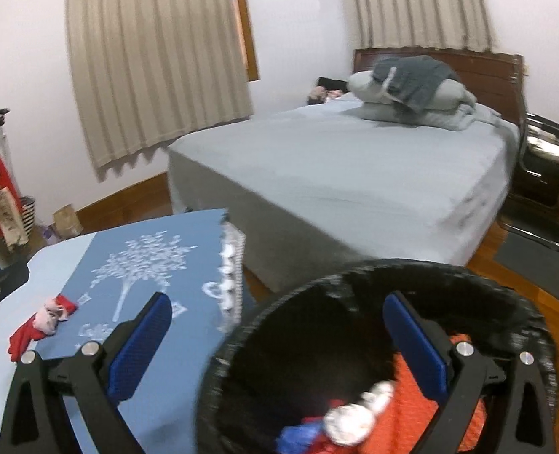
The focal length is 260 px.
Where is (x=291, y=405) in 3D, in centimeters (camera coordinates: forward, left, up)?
(26.4, -1.5, -22.1)

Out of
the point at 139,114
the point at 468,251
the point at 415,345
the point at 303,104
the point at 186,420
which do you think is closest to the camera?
the point at 415,345

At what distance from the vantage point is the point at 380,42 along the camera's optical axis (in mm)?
1908

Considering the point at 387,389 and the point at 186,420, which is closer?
the point at 186,420

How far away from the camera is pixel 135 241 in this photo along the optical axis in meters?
0.46

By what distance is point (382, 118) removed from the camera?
4.473 feet

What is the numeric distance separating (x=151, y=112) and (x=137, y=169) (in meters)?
0.51

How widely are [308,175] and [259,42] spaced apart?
225.1 centimetres

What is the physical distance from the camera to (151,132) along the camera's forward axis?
73.59 inches

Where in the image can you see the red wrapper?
(43,323)

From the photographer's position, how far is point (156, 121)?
6.146 feet

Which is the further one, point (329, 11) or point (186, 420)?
point (329, 11)

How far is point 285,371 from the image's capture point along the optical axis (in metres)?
0.26

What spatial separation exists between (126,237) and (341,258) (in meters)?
0.45

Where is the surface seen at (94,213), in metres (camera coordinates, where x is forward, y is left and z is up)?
(1.820, 1.602, 0.115)

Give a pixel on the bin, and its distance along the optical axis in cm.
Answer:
(235,352), 22.0 cm

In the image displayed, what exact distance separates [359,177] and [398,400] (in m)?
0.56

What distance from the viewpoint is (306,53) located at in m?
2.46

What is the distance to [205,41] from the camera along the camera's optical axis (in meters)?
1.78
